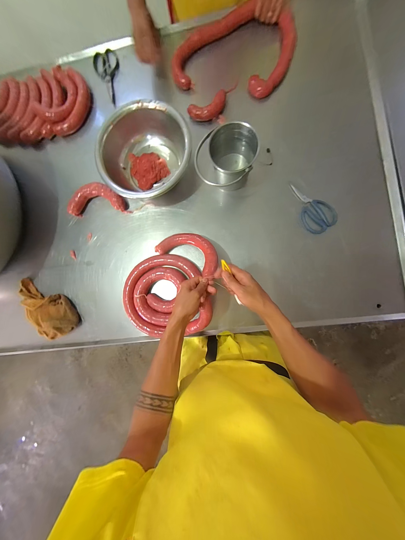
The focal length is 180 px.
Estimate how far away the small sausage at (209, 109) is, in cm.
60.2
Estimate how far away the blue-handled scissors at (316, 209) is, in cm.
56.4
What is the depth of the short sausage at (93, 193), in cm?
63.0
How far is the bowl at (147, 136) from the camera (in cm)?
58.1
